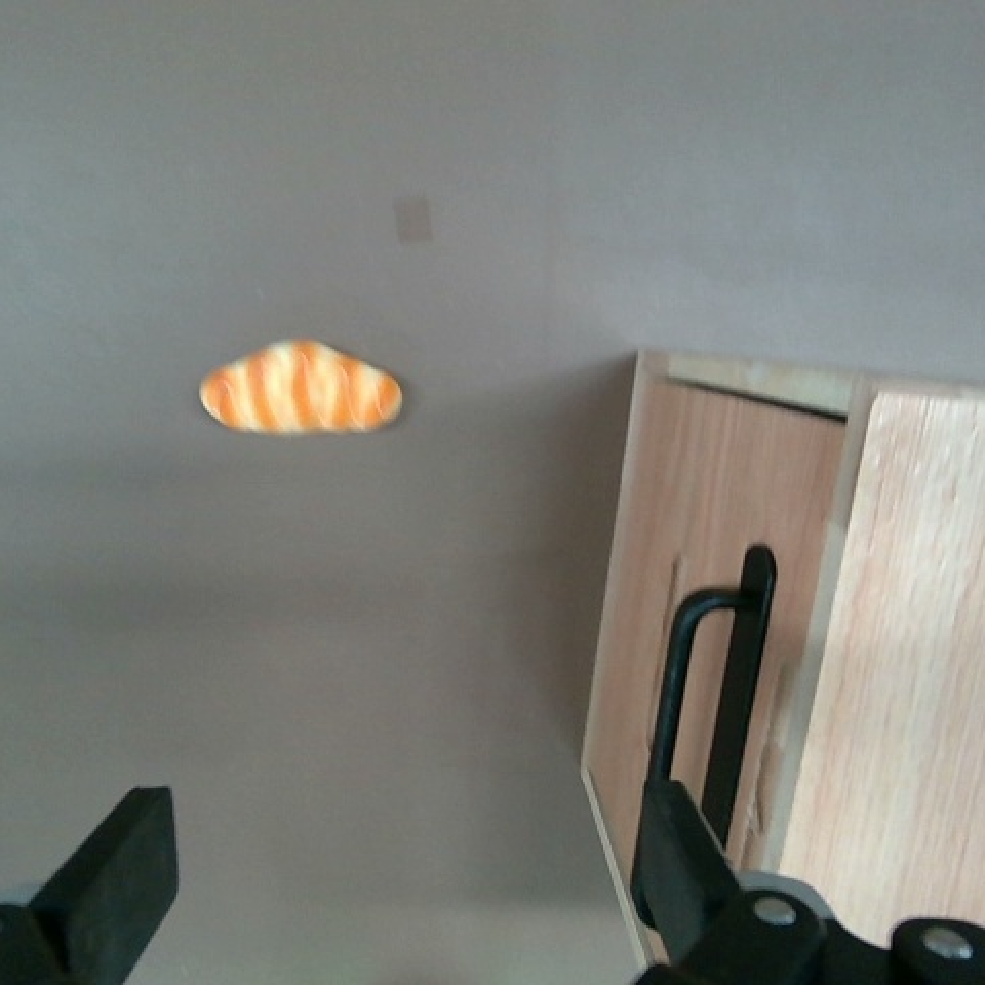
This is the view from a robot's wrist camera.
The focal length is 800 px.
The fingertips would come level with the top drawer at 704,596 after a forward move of 172 mm.
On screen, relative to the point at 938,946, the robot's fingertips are higher.
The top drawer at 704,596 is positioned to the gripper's right.
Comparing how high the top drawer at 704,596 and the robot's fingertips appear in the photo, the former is higher.
